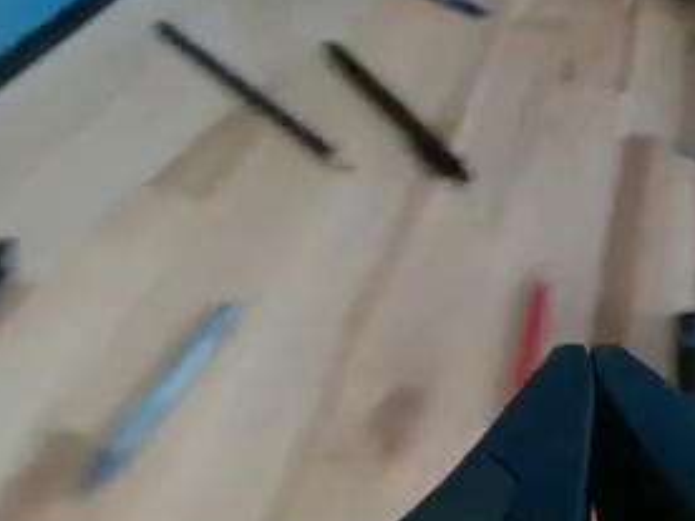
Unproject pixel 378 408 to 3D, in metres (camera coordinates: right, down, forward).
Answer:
(0.013, 0.055, 0.306)

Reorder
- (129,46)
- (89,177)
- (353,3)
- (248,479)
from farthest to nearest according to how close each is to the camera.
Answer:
(353,3) > (129,46) > (89,177) > (248,479)

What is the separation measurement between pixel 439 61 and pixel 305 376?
0.790 ft

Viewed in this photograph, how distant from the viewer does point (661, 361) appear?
0.319 m

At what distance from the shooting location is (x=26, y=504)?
28.4cm

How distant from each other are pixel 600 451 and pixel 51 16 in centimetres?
49.5

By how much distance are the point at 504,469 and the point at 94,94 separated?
419 millimetres

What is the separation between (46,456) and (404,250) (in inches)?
6.21

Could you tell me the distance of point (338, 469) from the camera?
28.8cm

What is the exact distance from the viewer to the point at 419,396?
12.20 inches

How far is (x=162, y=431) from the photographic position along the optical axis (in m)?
0.302

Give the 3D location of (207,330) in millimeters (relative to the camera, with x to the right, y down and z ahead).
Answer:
(-51, 27, 333)

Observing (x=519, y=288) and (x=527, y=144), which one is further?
(x=527, y=144)

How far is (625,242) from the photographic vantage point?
0.370 m

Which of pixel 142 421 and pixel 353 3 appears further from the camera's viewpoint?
pixel 353 3

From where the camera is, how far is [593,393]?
85 millimetres

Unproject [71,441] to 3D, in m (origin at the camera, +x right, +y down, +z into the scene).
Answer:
(-0.090, 0.061, 0.300)

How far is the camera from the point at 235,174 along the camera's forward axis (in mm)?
404

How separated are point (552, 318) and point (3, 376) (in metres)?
0.207

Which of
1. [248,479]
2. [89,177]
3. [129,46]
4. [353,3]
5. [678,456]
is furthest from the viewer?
[353,3]

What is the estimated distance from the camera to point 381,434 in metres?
0.299

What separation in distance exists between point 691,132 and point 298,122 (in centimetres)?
21.8

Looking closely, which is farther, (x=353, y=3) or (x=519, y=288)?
(x=353, y=3)
